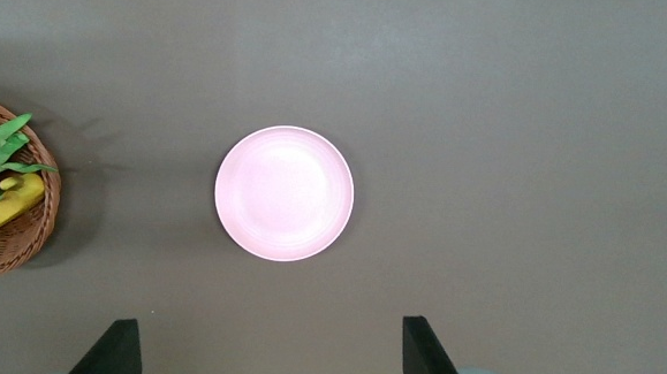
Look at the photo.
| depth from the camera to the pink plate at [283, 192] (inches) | 25.6 |
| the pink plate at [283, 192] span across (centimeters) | 19.9 |
